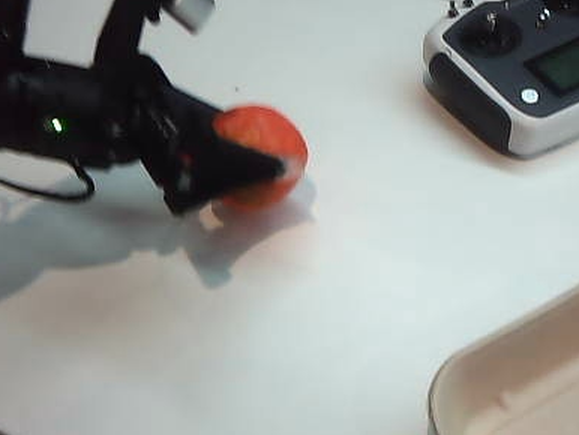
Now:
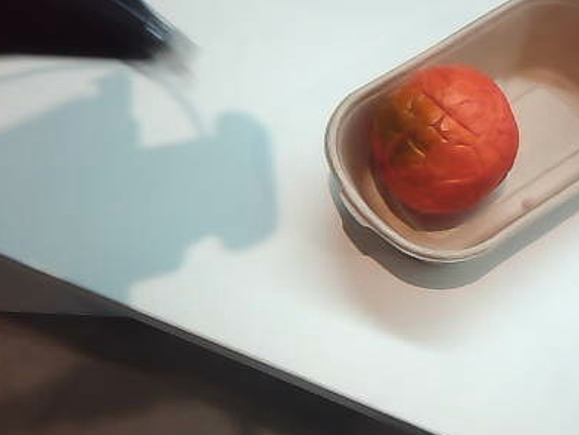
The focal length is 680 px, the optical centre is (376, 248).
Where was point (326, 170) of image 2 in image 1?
[426, 428]
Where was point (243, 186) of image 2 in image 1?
[344, 433]
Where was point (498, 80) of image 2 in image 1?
out of view
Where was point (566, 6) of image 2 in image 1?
out of view
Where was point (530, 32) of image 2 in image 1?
out of view
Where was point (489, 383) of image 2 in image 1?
out of view
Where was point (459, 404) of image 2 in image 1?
out of view
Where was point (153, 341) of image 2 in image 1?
out of view
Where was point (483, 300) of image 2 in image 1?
out of view
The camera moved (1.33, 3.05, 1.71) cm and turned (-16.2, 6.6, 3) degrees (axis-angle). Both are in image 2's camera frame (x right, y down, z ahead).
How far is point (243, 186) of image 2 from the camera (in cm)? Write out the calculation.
In image 1: (344, 433)
Lens distortion: small
Without the rotation = (344, 433) rotated by (16.2, -6.6, -3) degrees = (271, 241)
Parallax in y = 241 - 186 = 55 px
Pixels from centre = 241 - 248 = -7 px
Depth = (focal length * move down - pixels from centre * move ahead) / parallax = (680 * 3.05 - (-7) * 1.71) / 55 = (2074 - (-11.97)) / 55 = 2085.97 / 55 = 37.9 cm
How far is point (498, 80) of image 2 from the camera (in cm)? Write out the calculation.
In image 1: out of view, so can't triangulate
Depth ≈ 41.3 cm
